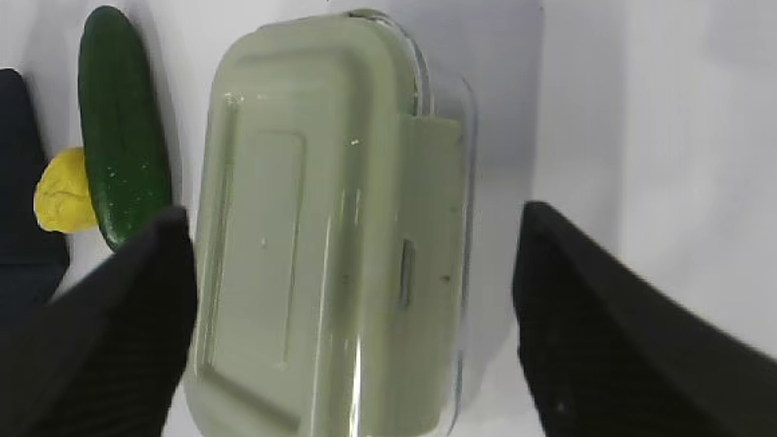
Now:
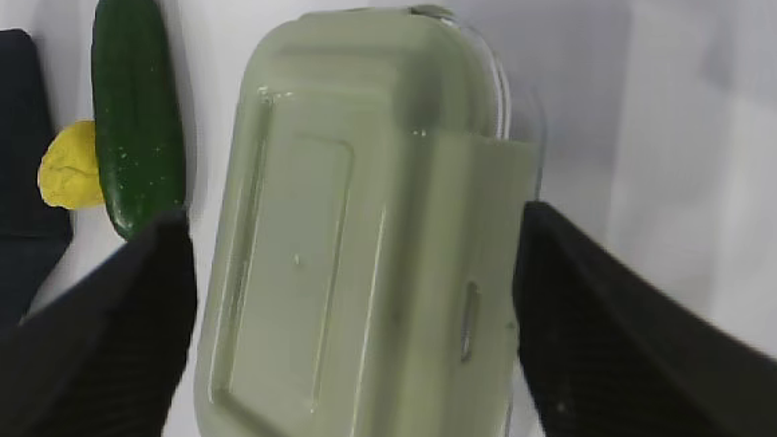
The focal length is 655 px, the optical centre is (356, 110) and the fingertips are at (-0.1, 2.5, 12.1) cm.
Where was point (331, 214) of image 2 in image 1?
[290, 197]
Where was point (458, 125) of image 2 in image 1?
[389, 107]
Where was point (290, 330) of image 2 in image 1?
[260, 304]
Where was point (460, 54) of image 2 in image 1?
[387, 46]
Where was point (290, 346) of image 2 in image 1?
[261, 317]
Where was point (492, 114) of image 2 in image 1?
[417, 95]
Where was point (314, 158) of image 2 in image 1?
[273, 151]
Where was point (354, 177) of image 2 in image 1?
[306, 162]
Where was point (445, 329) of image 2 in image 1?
[386, 281]
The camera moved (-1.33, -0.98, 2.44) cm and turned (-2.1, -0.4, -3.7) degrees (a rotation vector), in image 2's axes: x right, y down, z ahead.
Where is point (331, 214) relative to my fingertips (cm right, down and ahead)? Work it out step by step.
Match in image 1: (290, 197)
Lens distortion: small
With the camera's turn undone = (290, 197) rotated by (2.1, 0.4, 3.7) degrees = (290, 168)
Parallax in y = 168 - 214 = -46 px
Pixels from centre = 168 - 110 = 58 px
Depth = (focal length · move down - pixels from centre · move ahead) / parallax = (655 · (-0.98) - 58 · 2.44) / (-46) = (-641.9 - 141.52) / (-46) = -783.42 / (-46) = 17.0 cm
Right of the camera = (x - centre x) · depth / focal length = (331 - 356) · 17.0 / 655 = -0.6 cm
Down from the camera = (y - centre y) · depth / focal length = (214 - 110) · 17.0 / 655 = 2.7 cm
From the fingertips = (right, down, depth) - fingertips = (-0.6, 2.7, 17.0) - (-0.1, 2.5, 12.1) = (-0.5, 0.2, 4.9) cm
Between the fingers? no
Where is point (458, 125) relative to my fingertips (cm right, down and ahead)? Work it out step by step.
Match in image 1: (389, 107)
Lens distortion: small
With the camera's turn undone = (389, 107) rotated by (2.1, 0.4, 3.7) degrees = (395, 85)
Parallax in x = 395 - 458 = -63 px
Pixels from centre = 395 - 356 = 39 px
Depth = (focal length · move right - pixels from centre · move ahead) / parallax = (655 · (-1.33) - 39 · 2.44) / (-63) = (-871.15 - 95.16) / (-63) = -966.31 / (-63) = 15.3 cm
Right of the camera = (x - centre x) · depth / focal length = (458 - 356) · 15.3 / 655 = 2.4 cm
Down from the camera = (y - centre y) · depth / focal length = (125 - 110) · 15.3 / 655 = 0.4 cm
From the fingertips = (right, down, depth) - fingertips = (2.4, 0.4, 15.3) - (-0.1, 2.5, 12.1) = (2.5, -2.1, 3.2) cm
Between the fingers? no
